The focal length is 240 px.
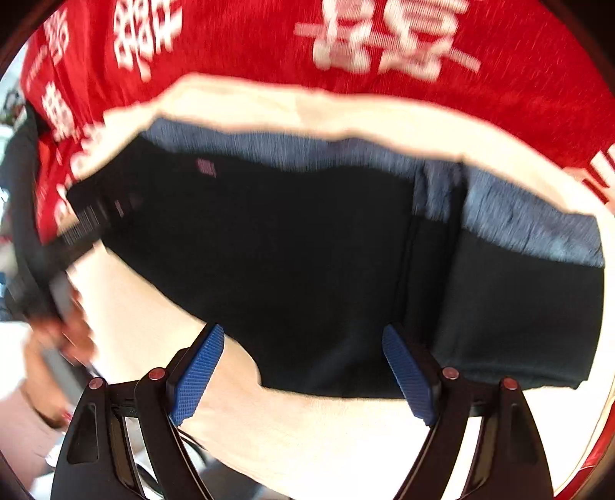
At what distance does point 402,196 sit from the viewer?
0.503ft

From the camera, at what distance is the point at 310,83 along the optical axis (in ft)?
0.71

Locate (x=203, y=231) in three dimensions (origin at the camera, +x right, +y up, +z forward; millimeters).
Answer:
(-87, 27, 194)

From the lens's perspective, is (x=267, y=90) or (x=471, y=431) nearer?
(x=471, y=431)

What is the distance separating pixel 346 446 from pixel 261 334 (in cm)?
12.7

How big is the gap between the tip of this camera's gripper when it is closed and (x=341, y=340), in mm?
31

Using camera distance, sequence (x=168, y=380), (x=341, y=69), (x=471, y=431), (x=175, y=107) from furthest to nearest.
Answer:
(x=175, y=107)
(x=341, y=69)
(x=471, y=431)
(x=168, y=380)

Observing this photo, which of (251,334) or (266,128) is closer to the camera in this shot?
(251,334)

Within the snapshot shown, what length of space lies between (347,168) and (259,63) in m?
0.19

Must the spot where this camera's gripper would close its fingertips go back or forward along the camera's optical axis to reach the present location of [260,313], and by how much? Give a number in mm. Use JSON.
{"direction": "forward", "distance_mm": 38}

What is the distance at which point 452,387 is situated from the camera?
60 millimetres

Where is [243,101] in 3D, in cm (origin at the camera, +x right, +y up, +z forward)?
(-7.7, 20.8, 25.0)

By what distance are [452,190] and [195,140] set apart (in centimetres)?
25.3

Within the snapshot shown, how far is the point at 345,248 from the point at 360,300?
0.04 metres

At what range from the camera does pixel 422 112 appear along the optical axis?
0.18 m

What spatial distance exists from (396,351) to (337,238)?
0.09m

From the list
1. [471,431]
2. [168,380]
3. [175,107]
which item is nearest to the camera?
[168,380]

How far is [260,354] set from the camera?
157mm

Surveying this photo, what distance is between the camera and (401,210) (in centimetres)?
15.2

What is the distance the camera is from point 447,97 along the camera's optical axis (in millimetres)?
160

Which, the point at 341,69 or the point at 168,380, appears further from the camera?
the point at 341,69

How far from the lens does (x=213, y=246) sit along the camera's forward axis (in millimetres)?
190

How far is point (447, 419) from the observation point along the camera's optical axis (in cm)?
4.7

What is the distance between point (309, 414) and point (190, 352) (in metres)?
0.13

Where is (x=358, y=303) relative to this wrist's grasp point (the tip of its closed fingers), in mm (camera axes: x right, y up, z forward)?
(36, 10, 20)

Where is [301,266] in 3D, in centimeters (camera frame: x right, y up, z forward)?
(-0.1, -0.3, 16.9)

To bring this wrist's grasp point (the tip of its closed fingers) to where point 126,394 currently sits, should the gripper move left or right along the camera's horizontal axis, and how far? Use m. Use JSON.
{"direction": "left", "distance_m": 0.066}
